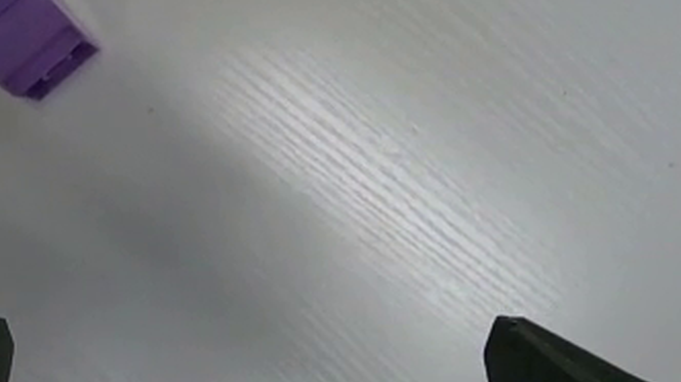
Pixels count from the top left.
Would moving the gripper right in the camera's view bring it closer to the purple lego at (7, 23)? no
If you guide a person sharing the camera's view toward the purple lego at (7, 23) by clock directions, with 12 straight ahead, is it closer to 3 o'clock or 9 o'clock? 9 o'clock
